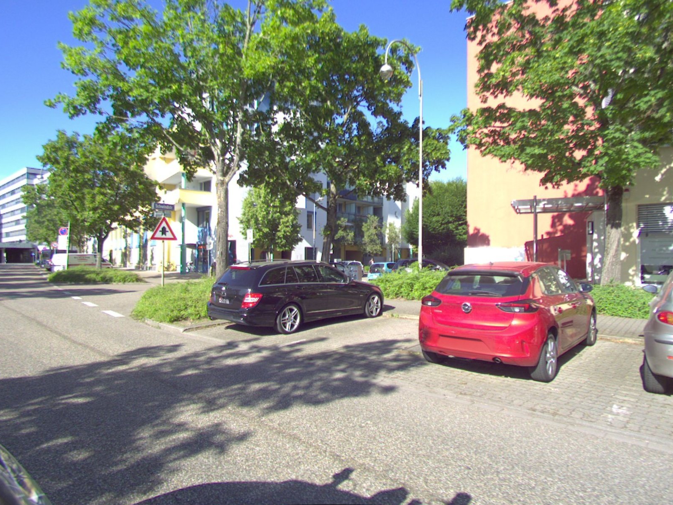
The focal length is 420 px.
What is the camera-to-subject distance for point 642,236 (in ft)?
45.7

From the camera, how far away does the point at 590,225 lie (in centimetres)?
1611

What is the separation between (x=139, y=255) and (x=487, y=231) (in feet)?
137

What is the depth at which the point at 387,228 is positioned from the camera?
54.2 m

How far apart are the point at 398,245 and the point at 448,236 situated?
32165mm

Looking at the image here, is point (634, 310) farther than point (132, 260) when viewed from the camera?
No

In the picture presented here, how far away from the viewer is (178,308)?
32.2 ft

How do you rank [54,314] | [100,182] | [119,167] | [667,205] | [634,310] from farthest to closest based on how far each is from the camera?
[119,167], [100,182], [667,205], [54,314], [634,310]

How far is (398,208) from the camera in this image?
59499mm

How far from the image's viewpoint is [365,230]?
163 feet

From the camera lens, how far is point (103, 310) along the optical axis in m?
12.0

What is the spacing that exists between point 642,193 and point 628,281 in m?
5.16

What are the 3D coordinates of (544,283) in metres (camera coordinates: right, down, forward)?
(2.65, 0.39, 5.35)

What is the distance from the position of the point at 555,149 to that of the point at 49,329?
13216 mm

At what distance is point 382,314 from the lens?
10623 millimetres

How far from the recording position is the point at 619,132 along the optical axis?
8461 millimetres

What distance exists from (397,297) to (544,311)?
29.1 feet

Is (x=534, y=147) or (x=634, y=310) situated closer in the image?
(x=634, y=310)

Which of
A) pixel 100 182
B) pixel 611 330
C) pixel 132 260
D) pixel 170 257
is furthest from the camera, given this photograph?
pixel 132 260

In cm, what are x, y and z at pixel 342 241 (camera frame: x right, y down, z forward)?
(67, -124, 4712)

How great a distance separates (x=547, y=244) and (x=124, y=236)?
54849 millimetres

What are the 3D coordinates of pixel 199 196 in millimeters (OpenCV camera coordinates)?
(-12702, -5085, 38944)

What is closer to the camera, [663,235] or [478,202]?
[663,235]
